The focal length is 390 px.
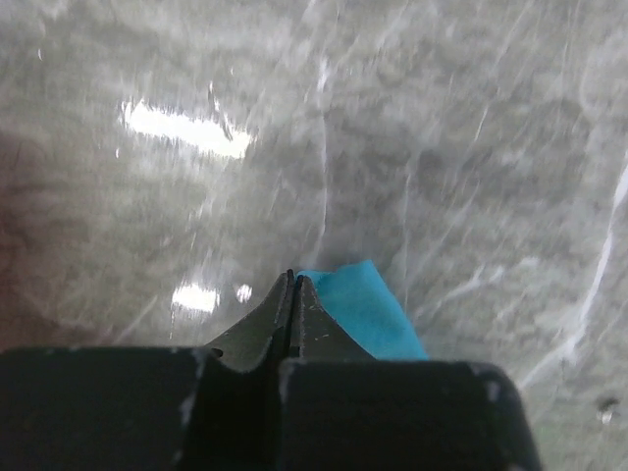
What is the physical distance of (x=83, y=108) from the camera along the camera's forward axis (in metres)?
0.136

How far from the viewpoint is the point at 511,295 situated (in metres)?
0.162

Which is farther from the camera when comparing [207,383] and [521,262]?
[521,262]

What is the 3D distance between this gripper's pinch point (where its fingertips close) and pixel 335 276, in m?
0.015

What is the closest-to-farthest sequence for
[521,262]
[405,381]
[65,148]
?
1. [405,381]
2. [65,148]
3. [521,262]

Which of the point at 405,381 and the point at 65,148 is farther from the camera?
the point at 65,148

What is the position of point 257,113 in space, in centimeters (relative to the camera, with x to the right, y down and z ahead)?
(-2.0, -4.6, 14.1)

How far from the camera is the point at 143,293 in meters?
0.150

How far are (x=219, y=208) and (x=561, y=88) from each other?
0.140 metres

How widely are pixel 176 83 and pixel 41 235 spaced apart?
0.249 ft

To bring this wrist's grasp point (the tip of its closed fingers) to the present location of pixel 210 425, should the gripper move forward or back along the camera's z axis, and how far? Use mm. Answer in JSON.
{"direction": "back", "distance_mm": 110}

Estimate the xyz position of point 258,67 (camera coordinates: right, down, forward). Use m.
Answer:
(-0.019, -0.062, 0.138)

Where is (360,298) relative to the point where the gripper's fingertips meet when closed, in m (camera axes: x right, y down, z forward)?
(0.025, 0.006, 0.003)

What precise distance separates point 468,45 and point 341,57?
0.157 feet

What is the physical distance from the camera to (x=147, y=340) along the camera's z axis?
154 mm

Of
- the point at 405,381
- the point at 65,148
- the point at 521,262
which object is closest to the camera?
the point at 405,381

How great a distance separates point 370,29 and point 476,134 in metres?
0.056

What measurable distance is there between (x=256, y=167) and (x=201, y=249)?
3.8cm

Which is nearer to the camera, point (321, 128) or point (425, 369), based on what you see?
point (425, 369)

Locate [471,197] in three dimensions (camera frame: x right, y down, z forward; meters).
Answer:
(0.063, -0.016, 0.153)

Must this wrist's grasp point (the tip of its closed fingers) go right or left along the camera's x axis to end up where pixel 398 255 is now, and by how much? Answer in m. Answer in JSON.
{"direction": "right", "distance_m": 0.041}

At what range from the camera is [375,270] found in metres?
0.154

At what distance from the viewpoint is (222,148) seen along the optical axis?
0.142m

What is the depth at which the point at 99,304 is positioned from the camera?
0.490ft

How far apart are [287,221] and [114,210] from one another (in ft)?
0.213

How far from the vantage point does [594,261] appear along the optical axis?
0.162 m

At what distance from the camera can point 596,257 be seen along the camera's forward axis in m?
0.162
